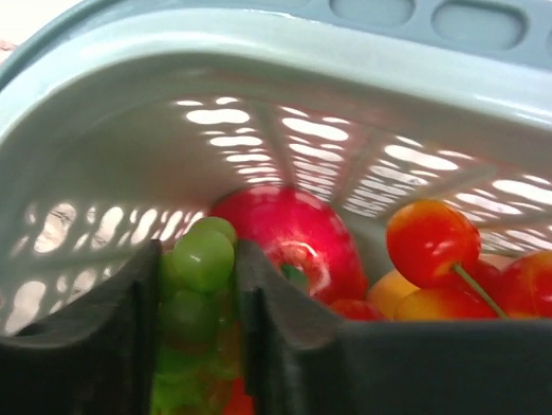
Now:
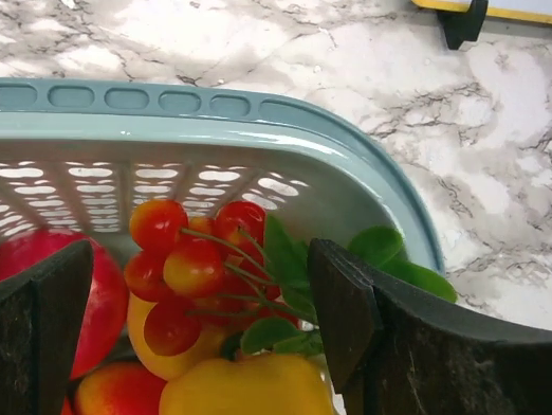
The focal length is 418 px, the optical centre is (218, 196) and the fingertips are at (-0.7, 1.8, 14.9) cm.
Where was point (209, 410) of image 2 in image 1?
out of view
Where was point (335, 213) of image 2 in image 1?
out of view
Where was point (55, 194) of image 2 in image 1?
[336, 164]
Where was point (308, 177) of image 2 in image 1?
out of view
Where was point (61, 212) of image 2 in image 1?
[323, 180]
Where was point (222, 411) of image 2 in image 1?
out of view
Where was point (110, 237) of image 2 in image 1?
[360, 221]
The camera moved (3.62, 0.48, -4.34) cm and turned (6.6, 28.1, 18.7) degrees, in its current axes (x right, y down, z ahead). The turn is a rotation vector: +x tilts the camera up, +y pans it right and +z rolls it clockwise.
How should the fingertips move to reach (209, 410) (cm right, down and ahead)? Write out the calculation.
Match in image 1: out of view, so can't triangulate
Depth ~ 15.6 cm
Right of the camera = (x - centre x) * depth / focal length = (209 - 218) * 15.6 / 418 = -0.3 cm
Down from the camera = (y - centre y) * depth / focal length = (410 - 196) * 15.6 / 418 = 8.0 cm
From the fingertips = (right, down, depth) - fingertips = (-0.3, 8.0, 15.6) - (-0.7, 1.8, 14.9) = (0.4, 6.2, 0.7) cm
Between the fingers? no
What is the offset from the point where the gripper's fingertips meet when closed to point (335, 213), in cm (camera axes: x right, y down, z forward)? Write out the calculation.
Match in image 1: out of view, so can't triangulate
Depth ~ 14.7 cm
Right of the camera = (x - centre x) * depth / focal length = (335 - 218) * 14.7 / 418 = 4.1 cm
Down from the camera = (y - centre y) * depth / focal length = (213 - 196) * 14.7 / 418 = 0.6 cm
From the fingertips = (right, down, depth) - fingertips = (4.1, 0.6, 14.7) - (-0.7, 1.8, 14.9) = (4.8, -1.2, -0.2) cm
Between the fingers? maybe
